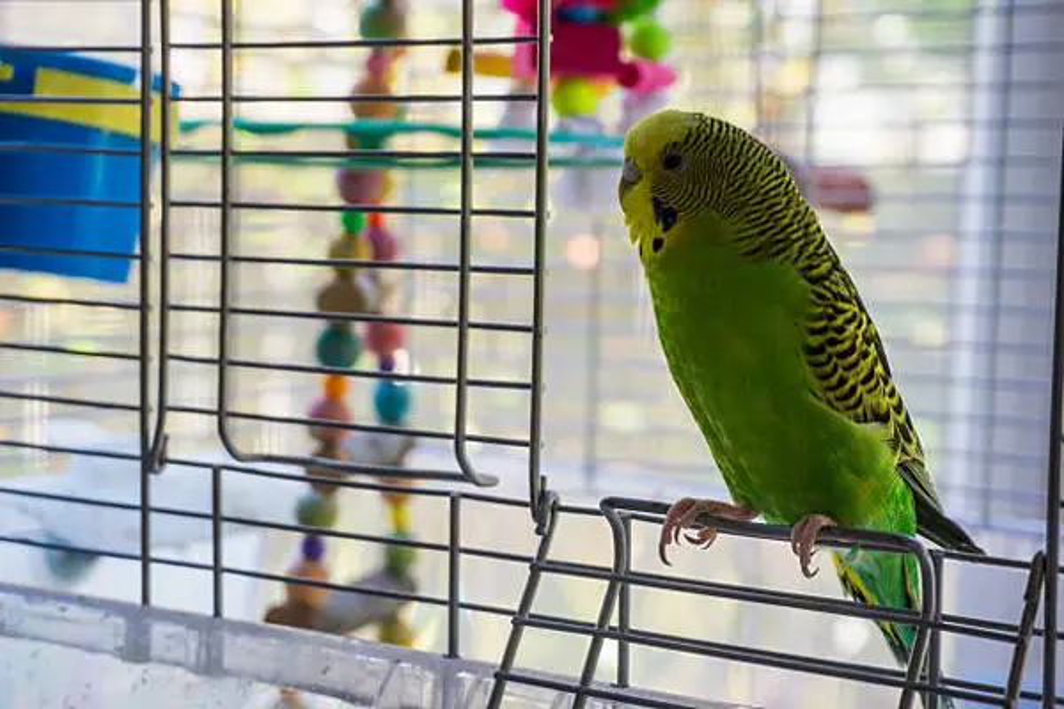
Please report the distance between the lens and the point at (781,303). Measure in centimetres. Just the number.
49.2
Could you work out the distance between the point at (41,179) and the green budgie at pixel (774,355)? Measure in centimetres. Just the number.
20.5
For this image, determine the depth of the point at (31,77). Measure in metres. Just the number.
0.533
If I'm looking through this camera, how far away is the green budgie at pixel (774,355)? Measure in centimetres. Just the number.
48.9
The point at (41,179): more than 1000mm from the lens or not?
No.
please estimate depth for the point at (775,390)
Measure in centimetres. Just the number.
48.9
